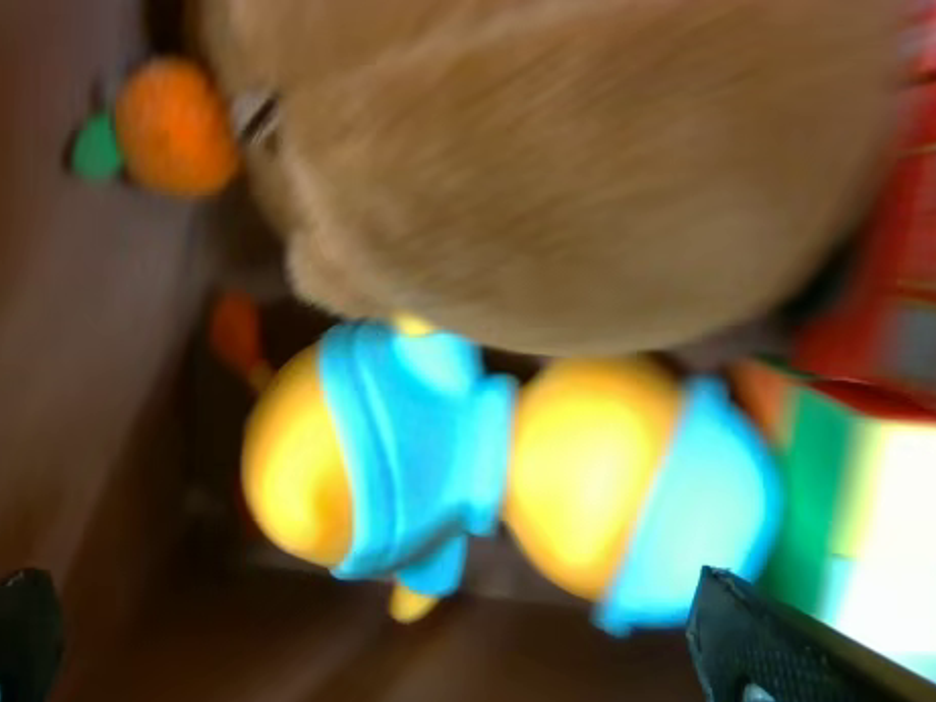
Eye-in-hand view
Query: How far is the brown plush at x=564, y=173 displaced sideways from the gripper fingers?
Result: Right 2 centimetres.
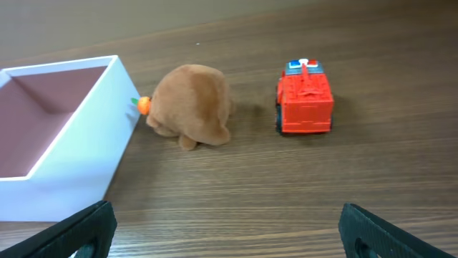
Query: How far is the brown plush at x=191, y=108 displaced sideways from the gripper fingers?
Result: Left 4 centimetres.
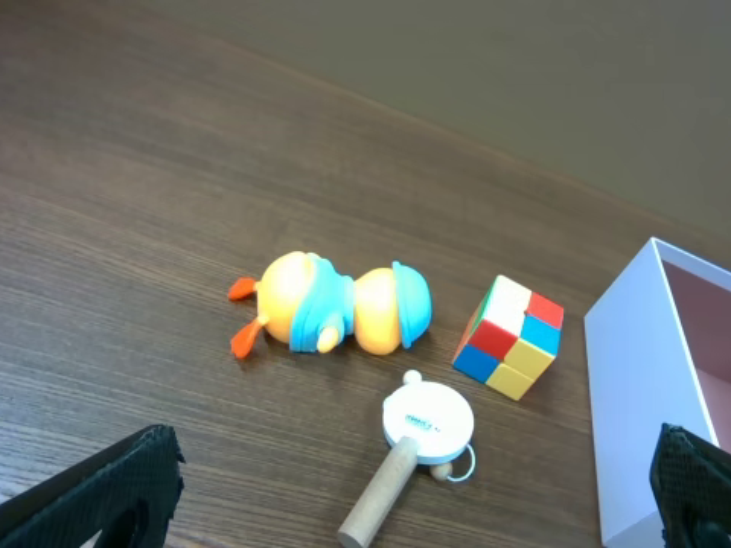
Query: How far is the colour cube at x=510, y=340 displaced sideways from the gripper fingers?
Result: Right 6 centimetres.
